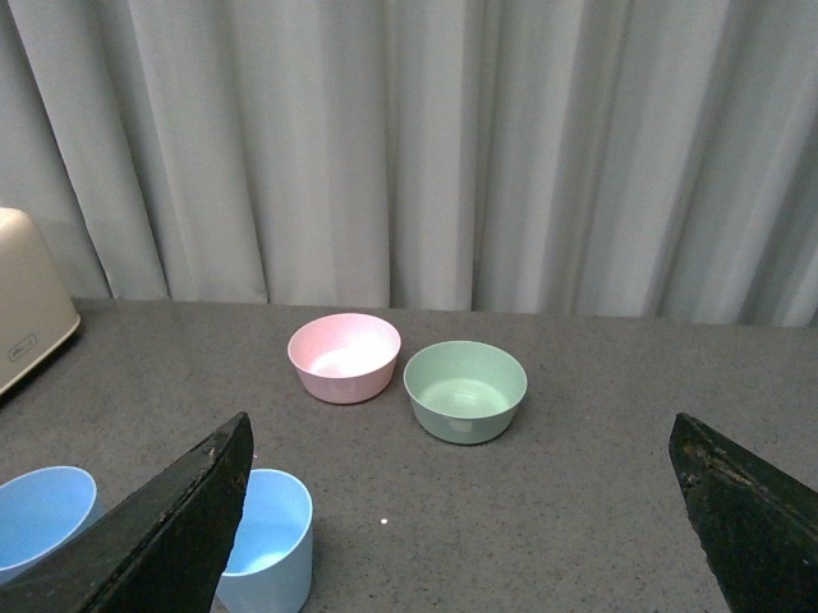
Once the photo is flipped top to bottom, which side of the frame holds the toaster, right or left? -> left
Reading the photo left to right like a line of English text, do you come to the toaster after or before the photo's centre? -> before
